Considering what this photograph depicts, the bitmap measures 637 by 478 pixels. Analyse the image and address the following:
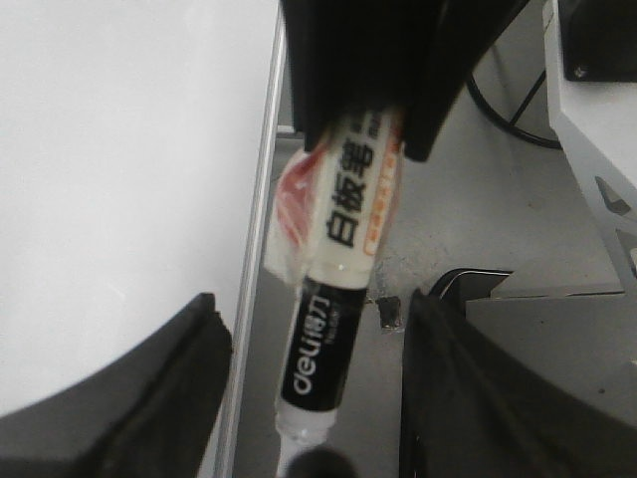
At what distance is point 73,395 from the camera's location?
71 mm

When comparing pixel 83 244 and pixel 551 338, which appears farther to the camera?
pixel 551 338

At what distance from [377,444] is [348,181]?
3.277 feet

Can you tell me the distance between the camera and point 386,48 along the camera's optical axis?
92 mm

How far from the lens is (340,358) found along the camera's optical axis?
111 millimetres

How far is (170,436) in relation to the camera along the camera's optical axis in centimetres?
8.1

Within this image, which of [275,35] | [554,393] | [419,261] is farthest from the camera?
[419,261]

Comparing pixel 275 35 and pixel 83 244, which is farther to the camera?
pixel 275 35

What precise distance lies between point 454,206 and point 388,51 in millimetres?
1115

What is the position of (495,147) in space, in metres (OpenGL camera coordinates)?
(0.435, 0.171, -1.213)

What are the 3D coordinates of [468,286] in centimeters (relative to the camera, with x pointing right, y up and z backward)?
(28.8, -13.4, -94.8)

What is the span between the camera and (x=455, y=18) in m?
0.083

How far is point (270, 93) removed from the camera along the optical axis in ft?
1.510

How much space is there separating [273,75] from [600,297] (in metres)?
0.440

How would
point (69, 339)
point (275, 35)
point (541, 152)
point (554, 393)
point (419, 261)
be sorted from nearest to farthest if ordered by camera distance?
point (554, 393) < point (69, 339) < point (275, 35) < point (419, 261) < point (541, 152)

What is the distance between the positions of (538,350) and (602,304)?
0.379 ft

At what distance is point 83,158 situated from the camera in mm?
308

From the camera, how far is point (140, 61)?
1.149ft

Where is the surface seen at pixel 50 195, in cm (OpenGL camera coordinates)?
(-15.8, 1.2, -28.9)

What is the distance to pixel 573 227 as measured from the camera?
44.72 inches

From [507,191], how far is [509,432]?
118.1 centimetres

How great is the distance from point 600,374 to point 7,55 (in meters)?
0.598

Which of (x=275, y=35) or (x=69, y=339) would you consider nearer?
(x=69, y=339)
